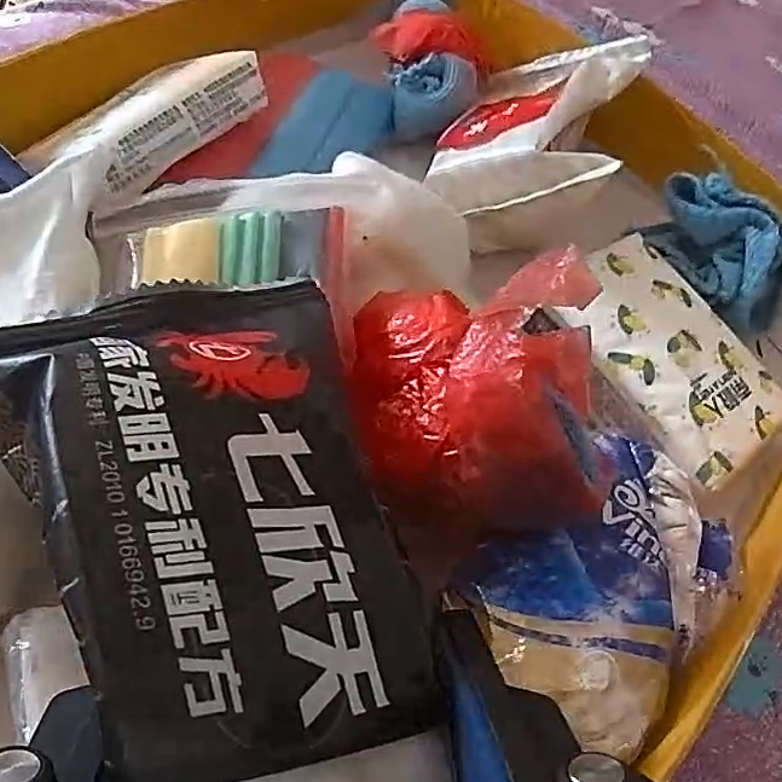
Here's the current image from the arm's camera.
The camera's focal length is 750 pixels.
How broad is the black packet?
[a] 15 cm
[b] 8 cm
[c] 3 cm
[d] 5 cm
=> [d] 5 cm
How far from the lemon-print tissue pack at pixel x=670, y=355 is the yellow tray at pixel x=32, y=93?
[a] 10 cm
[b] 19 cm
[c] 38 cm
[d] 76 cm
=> [b] 19 cm
